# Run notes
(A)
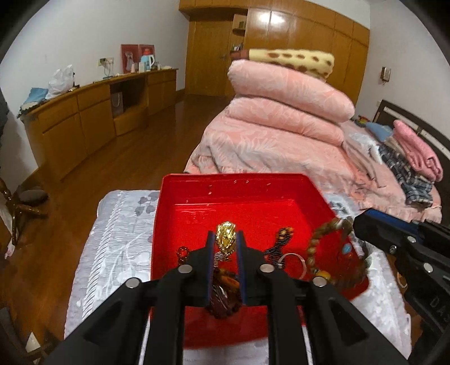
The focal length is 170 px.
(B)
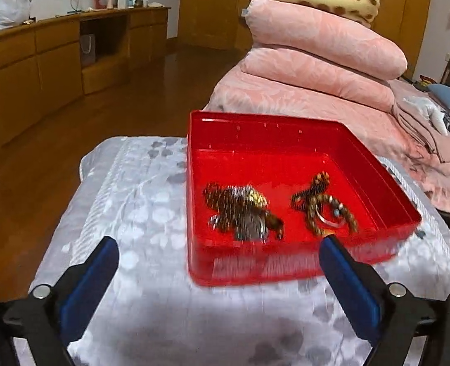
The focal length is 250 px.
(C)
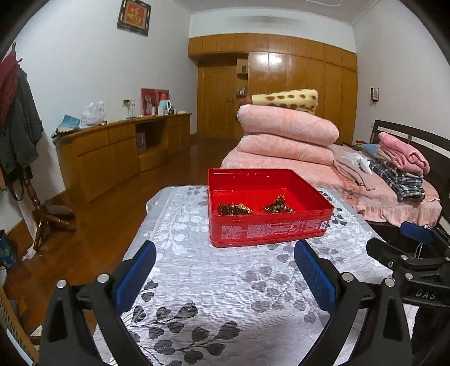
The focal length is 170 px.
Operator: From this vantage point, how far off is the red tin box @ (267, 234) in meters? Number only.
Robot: 0.291
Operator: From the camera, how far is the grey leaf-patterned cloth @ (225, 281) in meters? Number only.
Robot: 0.229
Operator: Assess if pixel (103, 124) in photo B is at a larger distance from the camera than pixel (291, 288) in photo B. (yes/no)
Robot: Yes.
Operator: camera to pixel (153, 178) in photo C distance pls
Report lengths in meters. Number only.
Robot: 1.748
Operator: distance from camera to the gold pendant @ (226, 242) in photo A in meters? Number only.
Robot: 0.113
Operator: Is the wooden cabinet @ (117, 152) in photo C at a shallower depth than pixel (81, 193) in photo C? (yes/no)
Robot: No.
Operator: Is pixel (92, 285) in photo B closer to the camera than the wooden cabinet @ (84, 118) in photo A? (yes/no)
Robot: Yes.
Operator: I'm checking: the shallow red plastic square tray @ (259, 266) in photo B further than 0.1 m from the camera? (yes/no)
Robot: Yes.
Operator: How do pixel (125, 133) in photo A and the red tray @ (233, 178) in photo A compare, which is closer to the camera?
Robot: red tray @ (233, 178) in photo A
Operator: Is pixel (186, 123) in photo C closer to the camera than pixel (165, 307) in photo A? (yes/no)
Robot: No.
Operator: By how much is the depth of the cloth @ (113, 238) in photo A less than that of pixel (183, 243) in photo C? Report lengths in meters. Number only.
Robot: 0.079
